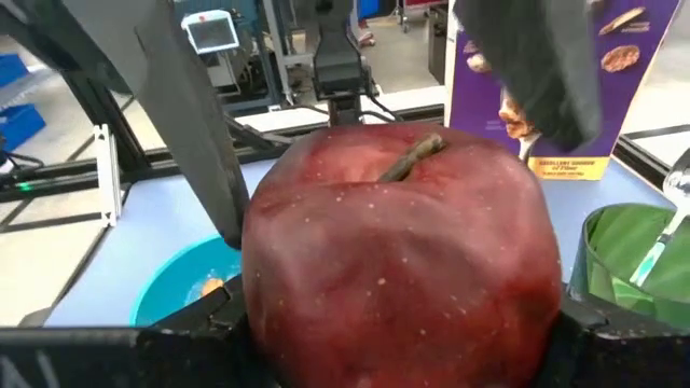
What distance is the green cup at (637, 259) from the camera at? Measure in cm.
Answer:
~26.3 cm
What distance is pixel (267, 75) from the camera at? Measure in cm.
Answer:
~289.4 cm
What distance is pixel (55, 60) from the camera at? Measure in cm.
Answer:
~10.9 cm
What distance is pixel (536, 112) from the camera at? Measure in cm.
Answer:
~9.5 cm
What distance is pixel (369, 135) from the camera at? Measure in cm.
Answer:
~7.8 cm
